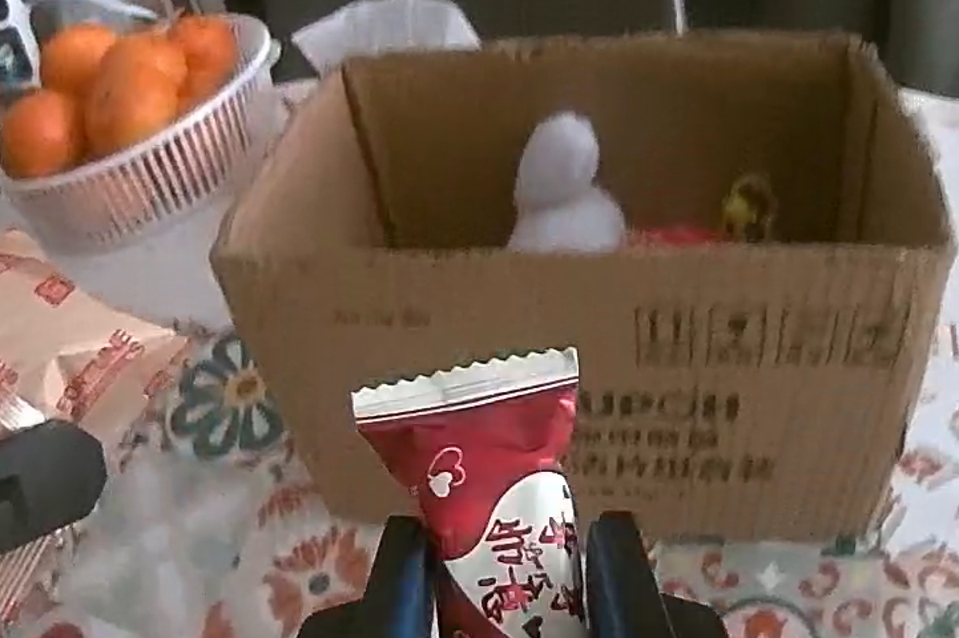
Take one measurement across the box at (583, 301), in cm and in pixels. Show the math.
Physical size ≈ 19.4 cm
Edge pixels: (583, 40), (583, 508)
Apparent size = 508 - 40 = 468 px
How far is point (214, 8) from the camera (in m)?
1.70
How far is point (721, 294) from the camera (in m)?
0.23
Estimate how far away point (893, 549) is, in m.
0.30
